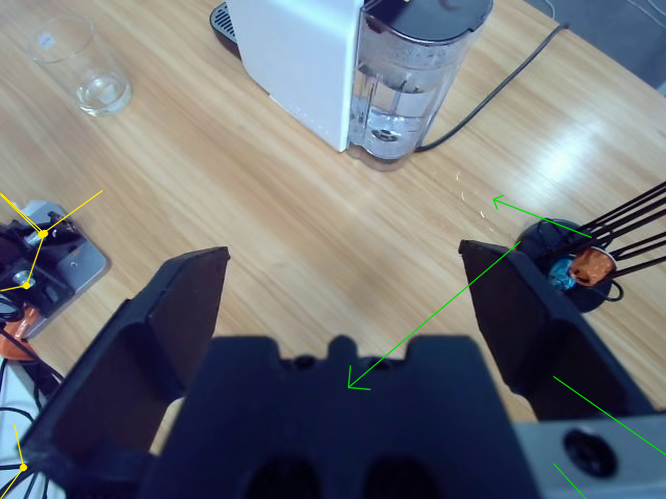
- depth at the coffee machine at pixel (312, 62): 28.9 centimetres.
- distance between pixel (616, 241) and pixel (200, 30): 61.2 centimetres.
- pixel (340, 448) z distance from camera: 4.1 centimetres.
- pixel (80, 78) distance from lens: 32.7 centimetres.
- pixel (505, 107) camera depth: 41.6 centimetres.
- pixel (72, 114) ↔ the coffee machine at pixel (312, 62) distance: 32.2 centimetres.
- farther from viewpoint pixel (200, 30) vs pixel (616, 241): Pixel (200, 30).
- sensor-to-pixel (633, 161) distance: 40.1 centimetres.
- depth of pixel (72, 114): 37.7 centimetres.
